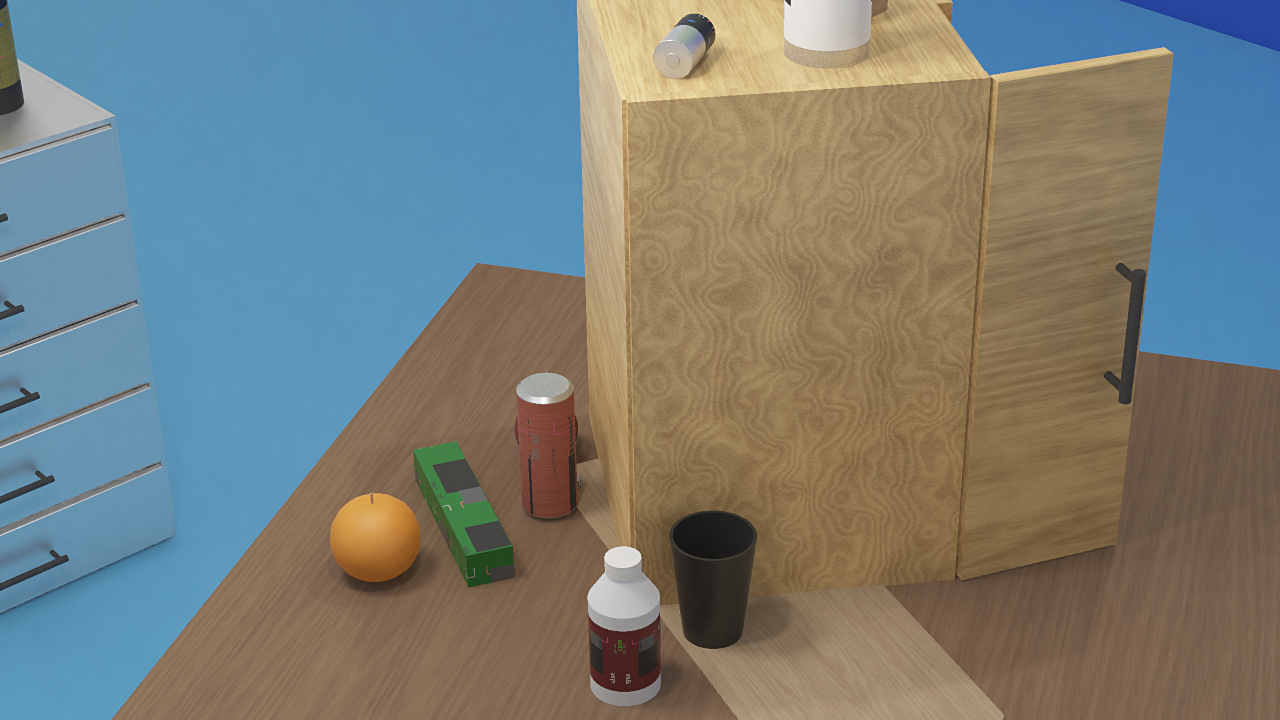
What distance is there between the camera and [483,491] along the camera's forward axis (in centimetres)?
202.5

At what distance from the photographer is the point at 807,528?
1904 mm

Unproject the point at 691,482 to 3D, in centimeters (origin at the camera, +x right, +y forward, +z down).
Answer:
(4.4, 186.3, 10.5)

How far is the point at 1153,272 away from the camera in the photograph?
4268 mm

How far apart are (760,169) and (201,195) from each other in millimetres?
3091

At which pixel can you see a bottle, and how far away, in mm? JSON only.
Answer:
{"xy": [624, 632], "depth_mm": 1768}

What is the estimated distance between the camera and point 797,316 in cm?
179.5

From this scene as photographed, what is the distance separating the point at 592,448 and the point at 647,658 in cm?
40.0

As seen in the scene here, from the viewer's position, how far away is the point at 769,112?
5.576ft

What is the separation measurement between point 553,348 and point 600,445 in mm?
247

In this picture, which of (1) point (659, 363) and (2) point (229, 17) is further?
(2) point (229, 17)

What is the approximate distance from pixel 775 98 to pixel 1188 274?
2.74m

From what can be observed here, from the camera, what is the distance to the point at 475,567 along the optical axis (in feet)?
6.38

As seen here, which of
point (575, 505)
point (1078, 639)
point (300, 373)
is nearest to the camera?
point (1078, 639)

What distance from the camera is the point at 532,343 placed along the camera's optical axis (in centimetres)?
233.7

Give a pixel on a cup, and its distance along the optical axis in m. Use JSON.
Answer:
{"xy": [713, 575], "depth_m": 1.818}

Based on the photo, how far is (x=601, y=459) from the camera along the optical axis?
6.913 feet

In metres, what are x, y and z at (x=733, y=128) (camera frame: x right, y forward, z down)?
(0.073, 1.702, -0.182)

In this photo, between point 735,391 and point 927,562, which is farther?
point 927,562
